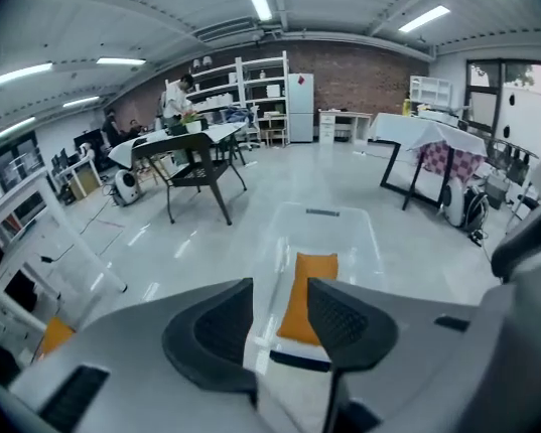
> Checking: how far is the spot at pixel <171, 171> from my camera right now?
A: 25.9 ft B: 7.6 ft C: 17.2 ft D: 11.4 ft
B: 7.6 ft
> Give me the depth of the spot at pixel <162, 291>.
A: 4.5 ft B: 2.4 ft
B: 2.4 ft
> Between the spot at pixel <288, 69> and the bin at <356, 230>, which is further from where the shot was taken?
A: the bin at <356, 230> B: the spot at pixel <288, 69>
B: the spot at pixel <288, 69>
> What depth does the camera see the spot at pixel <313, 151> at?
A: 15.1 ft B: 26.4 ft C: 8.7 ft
C: 8.7 ft
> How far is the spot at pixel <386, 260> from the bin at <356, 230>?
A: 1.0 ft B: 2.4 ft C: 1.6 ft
A: 1.0 ft
